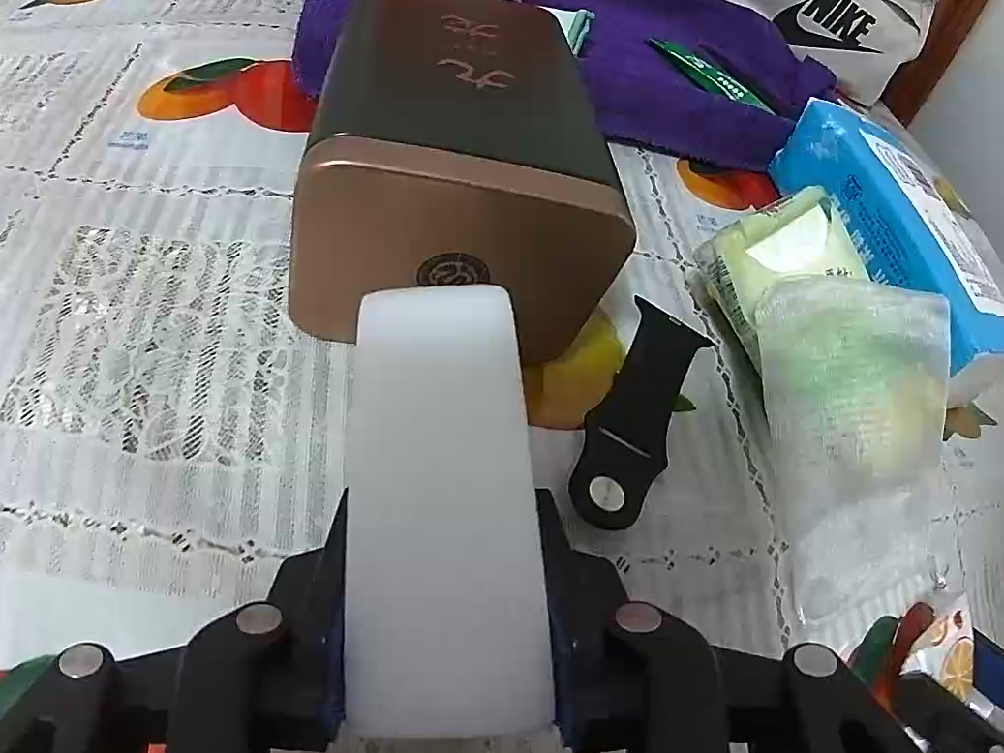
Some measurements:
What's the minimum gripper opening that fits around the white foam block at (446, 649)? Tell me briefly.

Just about 3.0 cm.

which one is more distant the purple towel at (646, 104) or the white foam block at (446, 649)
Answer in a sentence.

I think the purple towel.

